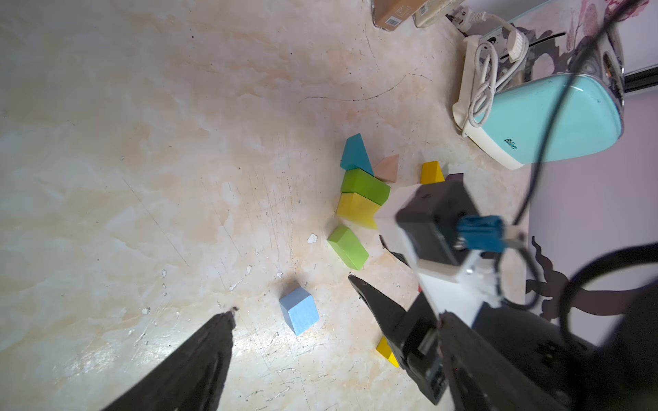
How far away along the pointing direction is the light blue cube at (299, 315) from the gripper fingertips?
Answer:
0.102 metres
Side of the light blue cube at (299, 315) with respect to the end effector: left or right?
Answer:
Left
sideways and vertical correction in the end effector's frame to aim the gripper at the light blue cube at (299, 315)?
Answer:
Left: 0.033 metres, down: 0.127 metres
